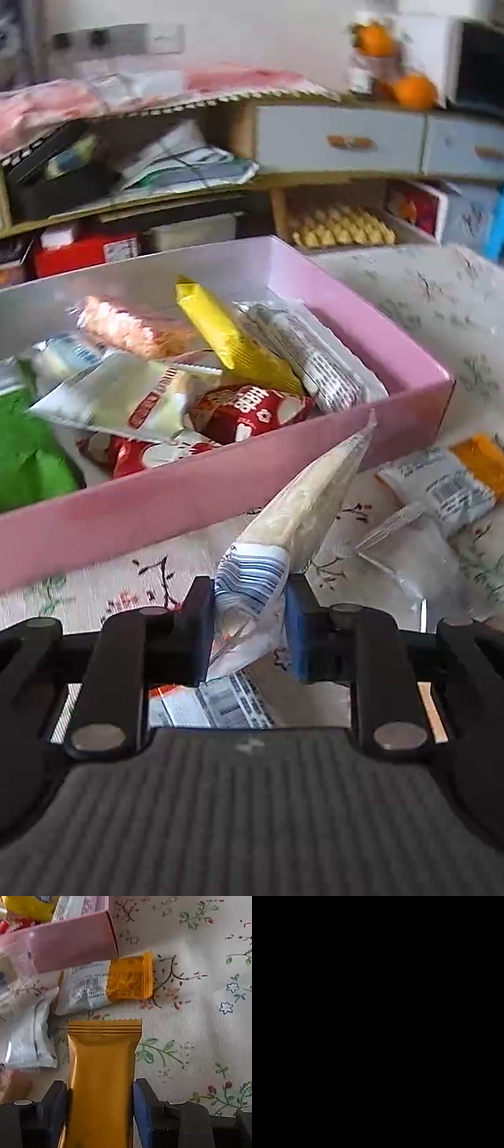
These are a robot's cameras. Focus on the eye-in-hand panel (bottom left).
**Question:** Checking: how far is the silver packet at column 29, row 1038 from my camera right now?
a) 8.3 inches
b) 12.7 inches
**Answer:** a) 8.3 inches

**Question:** From the camera's point of view, is the orange-and-white packet at column 106, row 985 or the gold packet at column 101, row 1070 farther away?
a) the orange-and-white packet
b) the gold packet
**Answer:** a) the orange-and-white packet

**Question:** From the camera's point of view, which is nearer: pixel column 56, row 1095 or the pink box at column 70, row 944?
a) the pink box at column 70, row 944
b) pixel column 56, row 1095
**Answer:** b) pixel column 56, row 1095

**Question:** How far away does pixel column 96, row 988 sit from the point where this was shot?
a) 18.0 inches
b) 8.8 inches
c) 4.3 inches
d) 36.9 inches
**Answer:** b) 8.8 inches

**Question:** Which one is more in the foreground, pixel column 5, row 967 or pixel column 24, row 1114?
a) pixel column 24, row 1114
b) pixel column 5, row 967
**Answer:** a) pixel column 24, row 1114

**Question:** How far apart are the orange-and-white packet at column 106, row 985 and the pink box at column 70, row 944 in real space, point to point?
a) 1.0 inches
b) 1.9 inches
c) 7.4 inches
d) 3.7 inches
**Answer:** b) 1.9 inches

**Question:** Depth-wise, pixel column 202, row 931 or pixel column 45, row 1112: which comes first?
a) pixel column 45, row 1112
b) pixel column 202, row 931
**Answer:** a) pixel column 45, row 1112

**Question:** I want to know how far pixel column 47, row 953 is from the camera.
a) 9.8 inches
b) 17.9 inches
**Answer:** a) 9.8 inches

